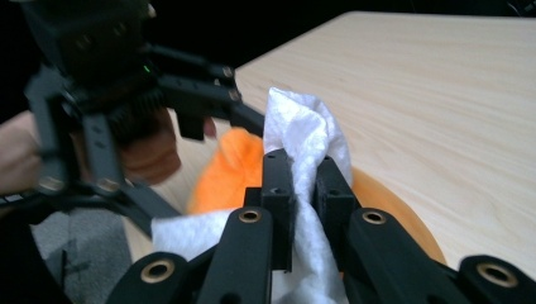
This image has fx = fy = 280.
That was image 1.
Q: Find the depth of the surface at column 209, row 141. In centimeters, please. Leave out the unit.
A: 37.7
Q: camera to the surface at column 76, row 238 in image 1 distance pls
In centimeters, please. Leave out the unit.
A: 130.3
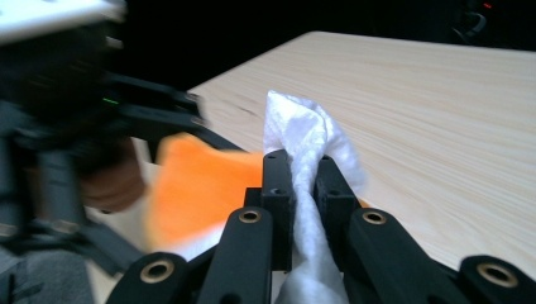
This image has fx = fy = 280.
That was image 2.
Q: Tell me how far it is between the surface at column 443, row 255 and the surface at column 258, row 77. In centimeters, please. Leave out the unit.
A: 41.9
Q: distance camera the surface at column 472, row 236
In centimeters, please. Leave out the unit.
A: 20.4
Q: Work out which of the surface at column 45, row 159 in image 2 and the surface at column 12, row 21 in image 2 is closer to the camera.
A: surface at column 12, row 21 in image 2
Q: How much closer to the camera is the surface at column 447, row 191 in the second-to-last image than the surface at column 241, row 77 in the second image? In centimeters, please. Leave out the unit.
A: 32.3
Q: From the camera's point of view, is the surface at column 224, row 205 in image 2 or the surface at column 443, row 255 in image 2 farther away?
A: surface at column 443, row 255 in image 2
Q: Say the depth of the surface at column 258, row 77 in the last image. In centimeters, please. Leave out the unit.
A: 52.6
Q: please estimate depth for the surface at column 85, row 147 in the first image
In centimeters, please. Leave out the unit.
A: 14.6
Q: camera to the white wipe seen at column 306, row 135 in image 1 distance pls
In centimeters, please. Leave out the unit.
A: 9.9
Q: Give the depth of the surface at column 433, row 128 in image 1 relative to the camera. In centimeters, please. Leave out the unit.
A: 28.0
